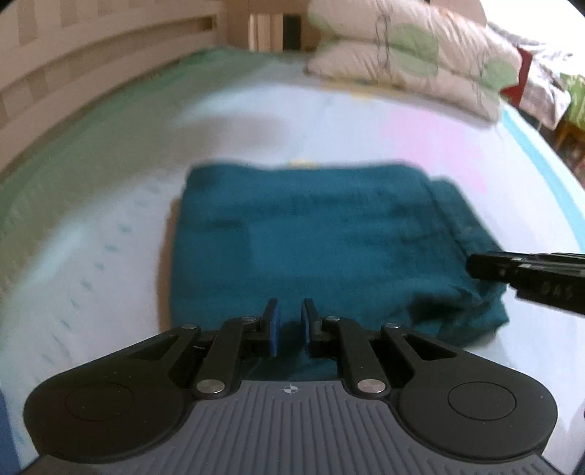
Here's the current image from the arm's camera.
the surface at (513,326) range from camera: 17.3 centimeters.
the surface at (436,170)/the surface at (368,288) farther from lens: The surface at (436,170).
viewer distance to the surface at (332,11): 49.1 centimeters.
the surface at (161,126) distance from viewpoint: 42.2 centimeters.
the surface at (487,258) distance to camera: 15.6 centimeters.
